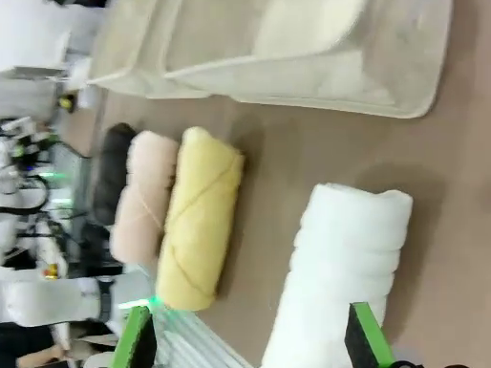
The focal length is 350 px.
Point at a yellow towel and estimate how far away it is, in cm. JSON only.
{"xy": [210, 165], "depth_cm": 39.0}
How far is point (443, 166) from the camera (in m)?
0.252
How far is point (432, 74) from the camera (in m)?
0.248
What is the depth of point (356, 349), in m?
0.120
